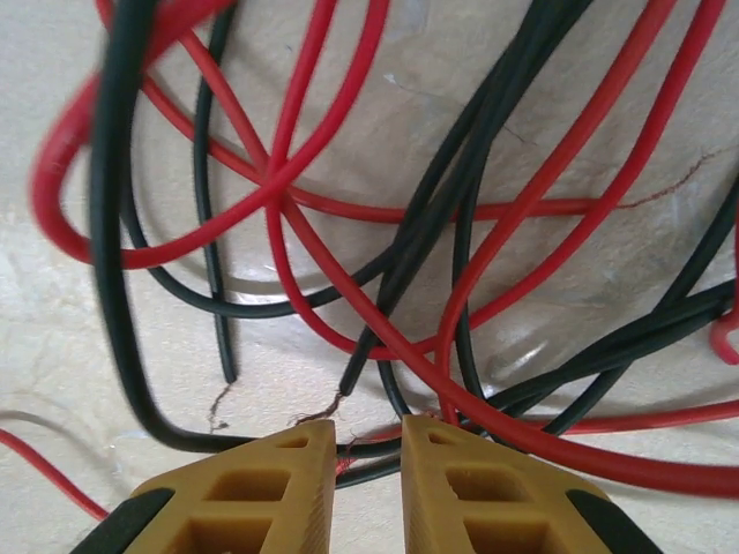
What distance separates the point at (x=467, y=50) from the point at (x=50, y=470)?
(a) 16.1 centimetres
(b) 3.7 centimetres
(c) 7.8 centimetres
a
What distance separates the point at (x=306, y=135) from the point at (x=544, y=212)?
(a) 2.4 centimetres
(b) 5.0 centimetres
b
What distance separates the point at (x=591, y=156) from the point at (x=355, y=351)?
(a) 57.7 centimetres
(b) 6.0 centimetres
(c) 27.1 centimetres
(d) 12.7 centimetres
b
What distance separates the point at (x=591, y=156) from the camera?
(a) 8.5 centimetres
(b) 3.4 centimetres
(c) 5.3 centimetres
a
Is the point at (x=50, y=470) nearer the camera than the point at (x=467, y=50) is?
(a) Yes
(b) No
b
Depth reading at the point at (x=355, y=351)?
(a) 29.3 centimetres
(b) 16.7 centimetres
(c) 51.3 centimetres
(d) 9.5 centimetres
d
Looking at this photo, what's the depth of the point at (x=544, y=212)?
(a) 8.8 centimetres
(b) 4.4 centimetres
a
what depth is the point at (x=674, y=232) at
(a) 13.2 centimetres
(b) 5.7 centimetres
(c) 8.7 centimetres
c
